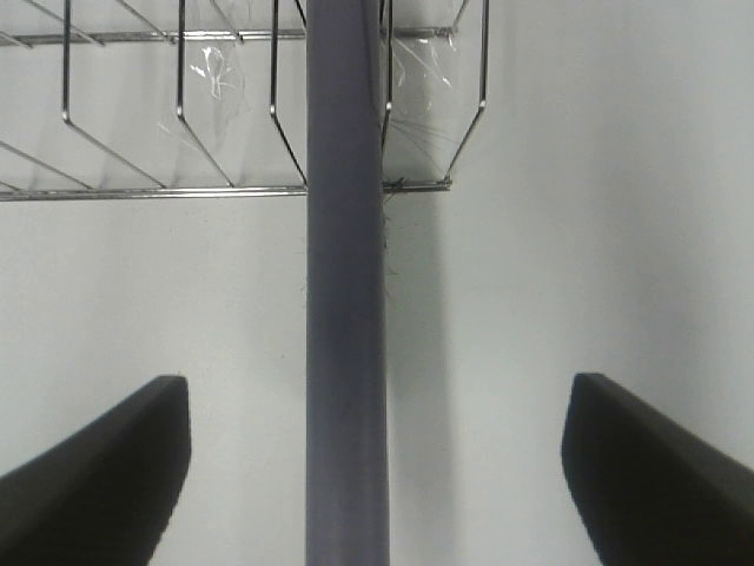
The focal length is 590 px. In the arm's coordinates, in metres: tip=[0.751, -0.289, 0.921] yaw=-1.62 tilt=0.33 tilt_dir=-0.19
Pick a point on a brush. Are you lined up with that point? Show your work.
Brush: at (345, 354)
Spot straight below the gripper: (359, 342)
Error right in the picture ~ -0.005 m
Error up in the picture ~ -0.004 m
Picture right, in the arm's axes = (cos(yaw), sin(yaw)) = (cos(-1.62), sin(-1.62)) = (-0.049, -0.999)
Picture up, in the arm's axes = (-sin(yaw), cos(yaw)) = (0.999, -0.049)
Move = error right * picture right + error up * picture up = -0.005 * (-0.049, -0.999) + (-0.004) * (0.999, -0.049) = (-0.004, 0.005) m
Goal = tip + move = (0.751, -0.289) + (-0.004, 0.005) = (0.747, -0.284) m
Distance to move = sqrt((-0.004)**2 + 0.005**2) = 0.006 m
Lined up (within 0.02 m)? 0.006 < 0.02, so yes
